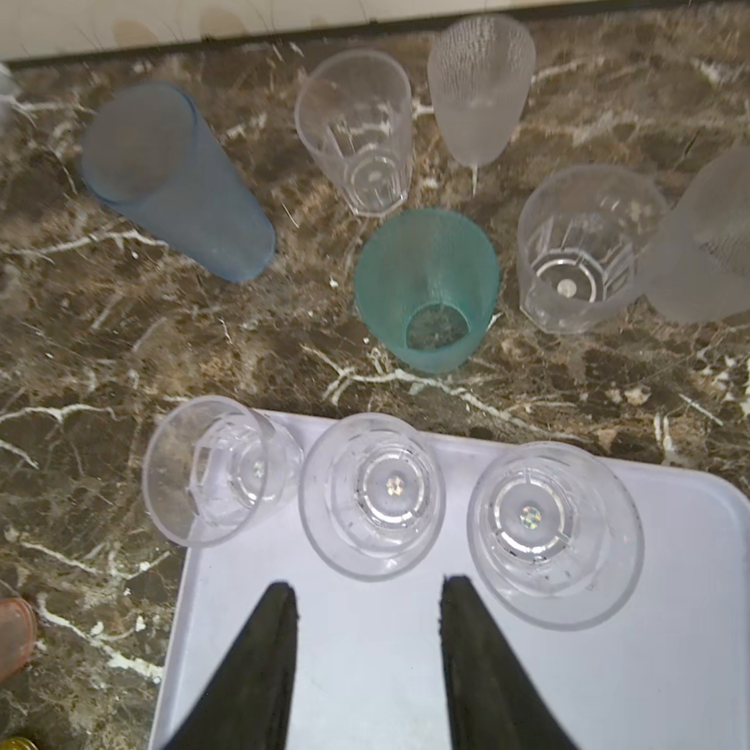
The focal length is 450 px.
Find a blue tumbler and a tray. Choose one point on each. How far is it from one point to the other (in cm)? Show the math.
Blue tumbler: at (168, 186), depth ≈ 26.5 cm
Tray: at (658, 679), depth ≈ 27.2 cm
Gap across the image ≈ 40.8 cm
Depth gap = 27.2 - 26.5 = 0.7 cm
Straight-line distance = √(gap across the image² + depth gap²) = √(40.8² + 0.7²) = 40.8 cm
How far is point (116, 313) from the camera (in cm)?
42.4
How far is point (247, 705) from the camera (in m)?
0.063
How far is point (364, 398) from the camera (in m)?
0.355
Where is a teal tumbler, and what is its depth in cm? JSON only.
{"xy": [446, 299], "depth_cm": 35.3}
